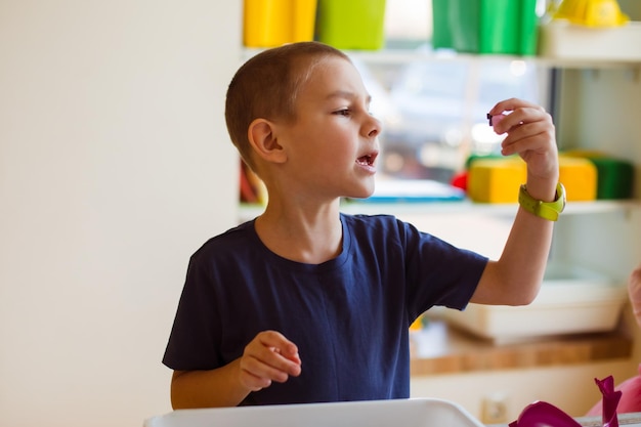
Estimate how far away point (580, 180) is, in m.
2.59
